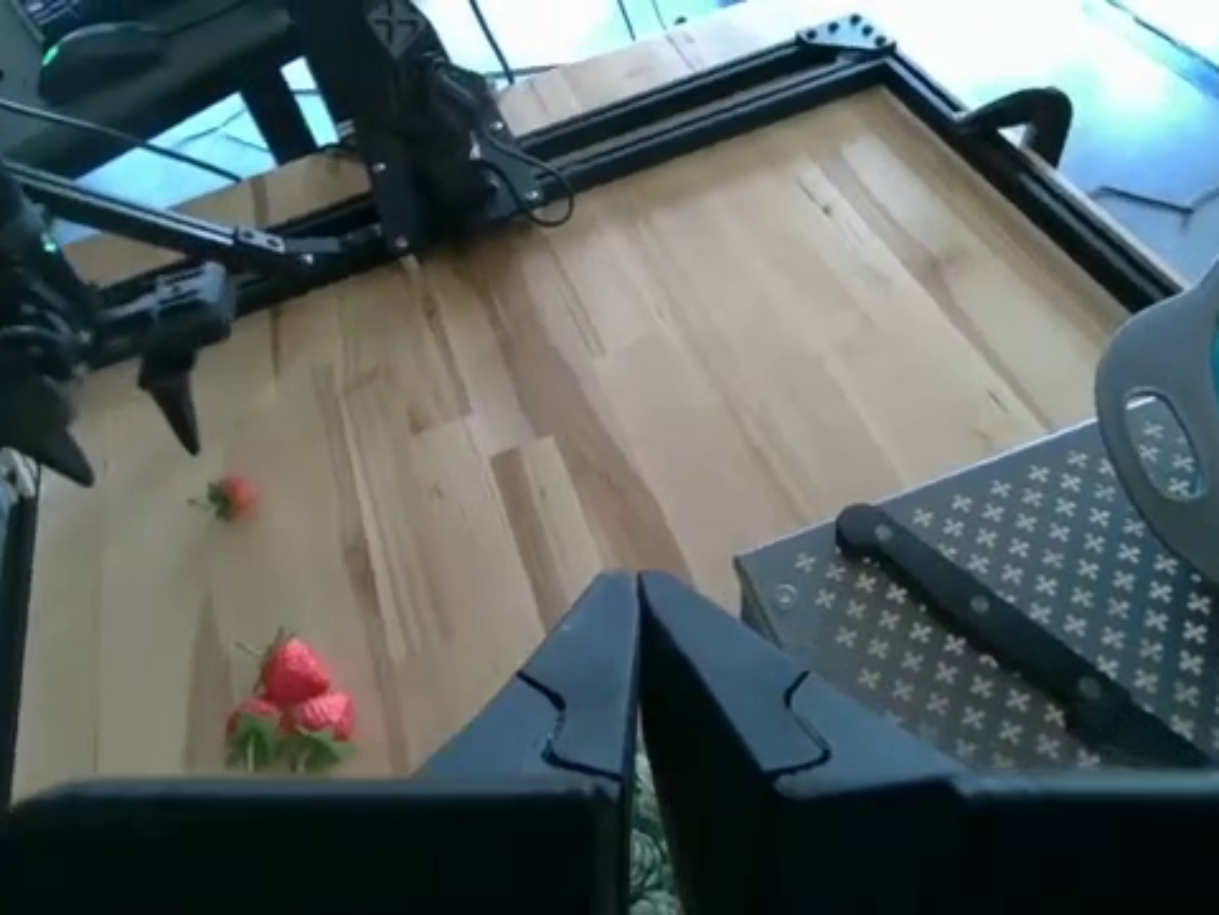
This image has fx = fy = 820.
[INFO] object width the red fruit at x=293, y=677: 3.8 cm.
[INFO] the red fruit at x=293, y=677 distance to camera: 44.0 cm.
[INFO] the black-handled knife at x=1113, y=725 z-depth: 25.1 cm.
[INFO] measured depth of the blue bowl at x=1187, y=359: 23.4 cm.
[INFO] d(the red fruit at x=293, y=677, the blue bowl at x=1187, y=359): 41.3 cm.
